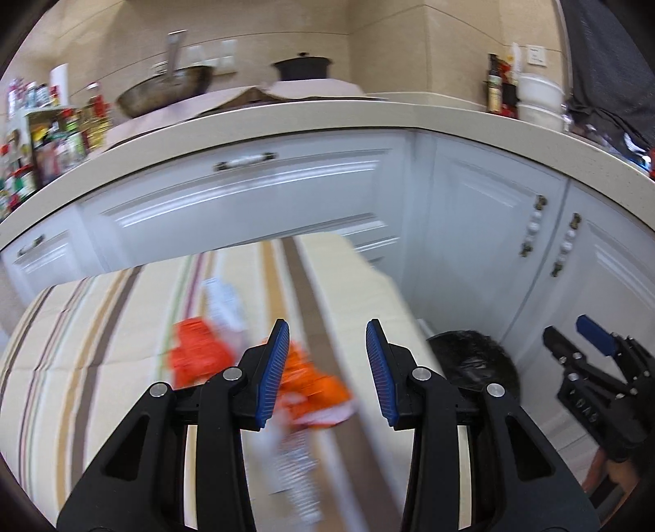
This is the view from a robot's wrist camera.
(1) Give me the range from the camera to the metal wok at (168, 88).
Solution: 414 mm.
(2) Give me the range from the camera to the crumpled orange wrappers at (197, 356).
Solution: 177 mm.
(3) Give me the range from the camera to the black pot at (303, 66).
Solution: 566 mm.
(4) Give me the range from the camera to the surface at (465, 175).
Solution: 463 mm.
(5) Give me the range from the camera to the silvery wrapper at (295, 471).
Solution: 120 mm.
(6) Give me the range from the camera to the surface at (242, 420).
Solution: 64 mm.
